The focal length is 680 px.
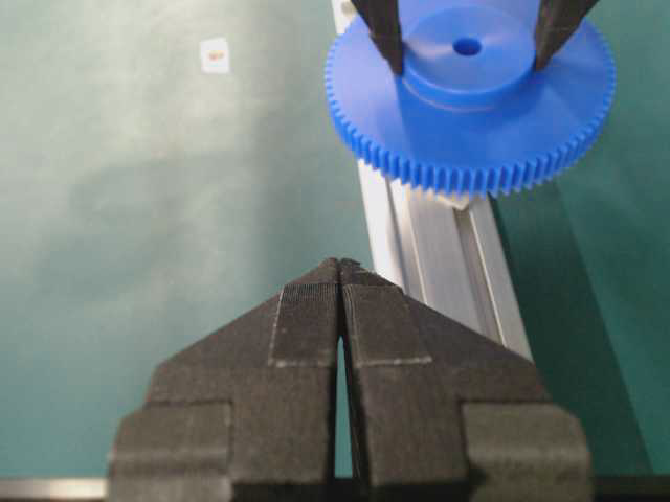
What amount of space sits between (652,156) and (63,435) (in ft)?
1.088

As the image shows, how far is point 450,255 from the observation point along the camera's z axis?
12.85 inches

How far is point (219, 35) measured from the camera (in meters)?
0.445

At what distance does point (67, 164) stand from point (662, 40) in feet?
1.187

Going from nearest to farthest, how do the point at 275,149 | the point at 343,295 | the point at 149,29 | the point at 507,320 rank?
the point at 343,295, the point at 507,320, the point at 275,149, the point at 149,29

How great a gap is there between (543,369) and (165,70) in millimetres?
292

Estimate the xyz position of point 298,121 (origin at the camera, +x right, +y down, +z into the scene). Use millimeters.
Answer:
(-19, -82, 401)

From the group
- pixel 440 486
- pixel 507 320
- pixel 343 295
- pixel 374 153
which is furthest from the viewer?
pixel 507 320

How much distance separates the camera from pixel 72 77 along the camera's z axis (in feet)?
1.438

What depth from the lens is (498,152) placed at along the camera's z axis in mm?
239

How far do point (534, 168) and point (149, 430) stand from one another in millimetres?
188

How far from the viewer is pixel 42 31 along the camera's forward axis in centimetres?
46.4

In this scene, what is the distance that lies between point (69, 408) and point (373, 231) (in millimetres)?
170

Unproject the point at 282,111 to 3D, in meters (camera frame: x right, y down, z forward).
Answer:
(-0.029, -0.089, 0.406)

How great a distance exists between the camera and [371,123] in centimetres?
25.5

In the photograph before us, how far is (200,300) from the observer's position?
0.347 metres

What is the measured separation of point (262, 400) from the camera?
8.3cm

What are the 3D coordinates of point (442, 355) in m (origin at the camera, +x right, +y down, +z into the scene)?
(0.016, 0.014, 0.098)

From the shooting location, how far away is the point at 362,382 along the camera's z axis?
9.5 centimetres

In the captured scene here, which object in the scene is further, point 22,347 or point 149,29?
point 149,29

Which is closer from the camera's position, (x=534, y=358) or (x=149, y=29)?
(x=534, y=358)

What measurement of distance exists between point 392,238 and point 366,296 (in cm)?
21.2

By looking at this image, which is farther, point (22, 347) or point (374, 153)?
point (22, 347)
